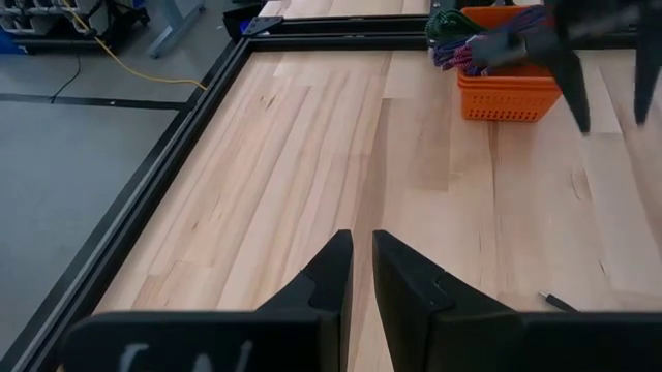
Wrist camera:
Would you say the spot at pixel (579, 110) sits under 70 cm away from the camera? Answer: Yes.
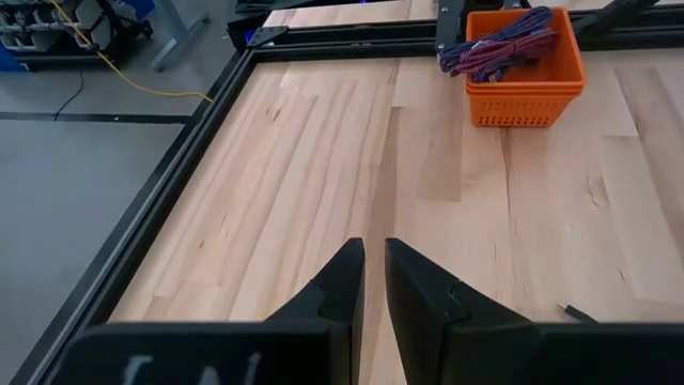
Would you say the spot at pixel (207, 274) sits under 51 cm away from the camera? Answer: Yes.
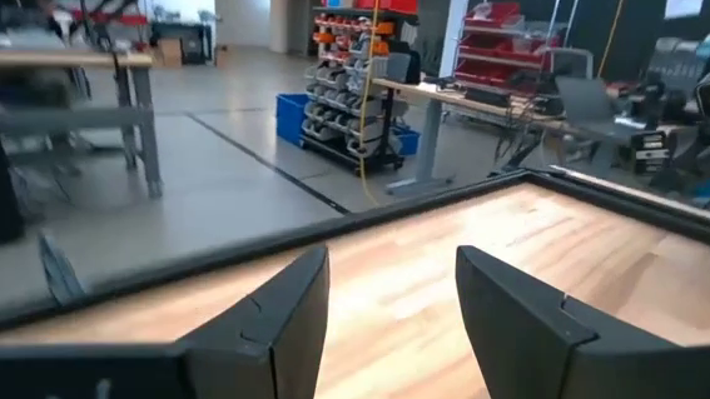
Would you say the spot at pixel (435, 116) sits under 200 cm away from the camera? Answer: No.
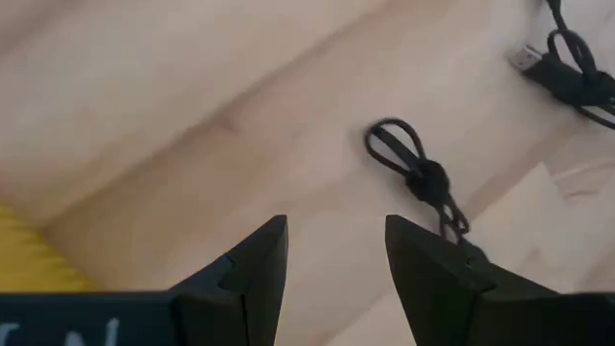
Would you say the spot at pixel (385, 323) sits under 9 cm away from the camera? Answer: No.
